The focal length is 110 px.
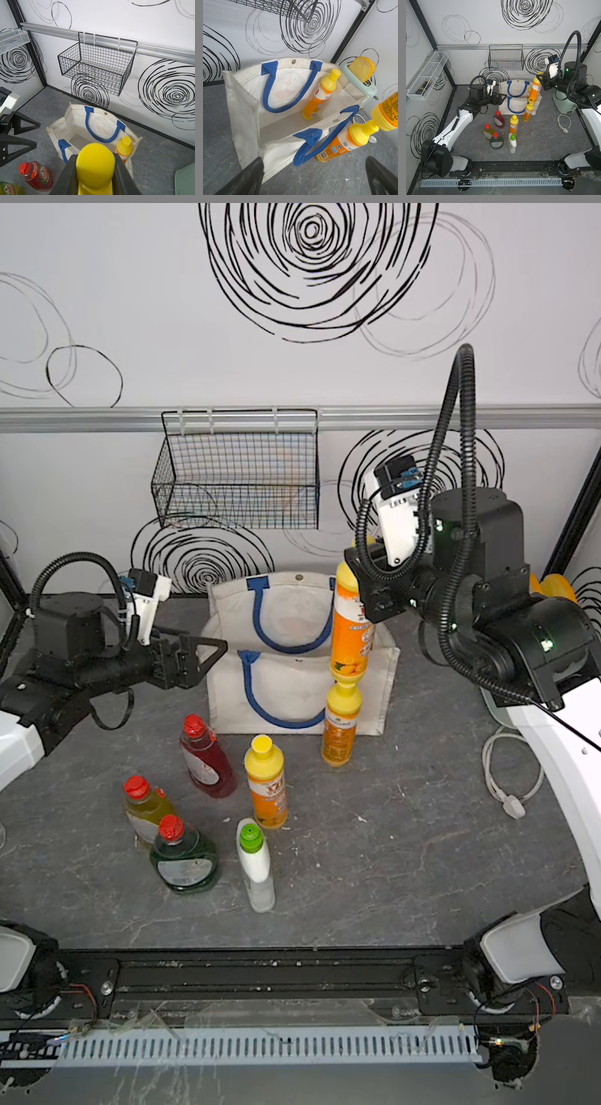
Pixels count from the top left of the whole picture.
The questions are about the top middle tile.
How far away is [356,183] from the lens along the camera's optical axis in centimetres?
37.7

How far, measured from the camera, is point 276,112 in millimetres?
366

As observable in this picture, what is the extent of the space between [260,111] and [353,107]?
25.0 cm

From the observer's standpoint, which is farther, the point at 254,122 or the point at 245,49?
the point at 245,49

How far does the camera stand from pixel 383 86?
0.596 meters

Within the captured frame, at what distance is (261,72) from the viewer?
0.238 meters

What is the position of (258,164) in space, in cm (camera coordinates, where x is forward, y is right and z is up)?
(9.1, -3.2, -5.0)

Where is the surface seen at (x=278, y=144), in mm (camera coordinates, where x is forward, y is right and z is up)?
(164, -31, -64)

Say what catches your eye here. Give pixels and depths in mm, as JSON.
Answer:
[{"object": "toaster", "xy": [367, 89], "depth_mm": 496}]

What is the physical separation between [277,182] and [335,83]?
0.312m

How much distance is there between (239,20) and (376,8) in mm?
671

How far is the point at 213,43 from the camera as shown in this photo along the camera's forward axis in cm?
38.8

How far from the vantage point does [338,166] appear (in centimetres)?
39.5

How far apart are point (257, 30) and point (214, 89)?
246 mm

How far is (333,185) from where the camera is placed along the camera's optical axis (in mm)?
351

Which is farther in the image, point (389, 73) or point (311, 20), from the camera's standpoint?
point (389, 73)

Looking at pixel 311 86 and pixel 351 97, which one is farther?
pixel 311 86

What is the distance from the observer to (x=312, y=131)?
0.593ft
